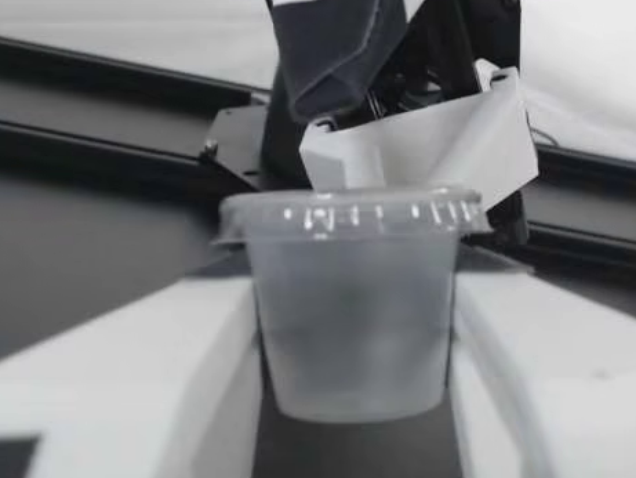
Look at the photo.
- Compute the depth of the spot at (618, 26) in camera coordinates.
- 78.1 cm.
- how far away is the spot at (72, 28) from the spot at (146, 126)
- 22.2 cm.
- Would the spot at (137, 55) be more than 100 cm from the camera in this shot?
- No.
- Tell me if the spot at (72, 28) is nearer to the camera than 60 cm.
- No.
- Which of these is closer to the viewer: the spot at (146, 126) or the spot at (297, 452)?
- The spot at (297, 452).
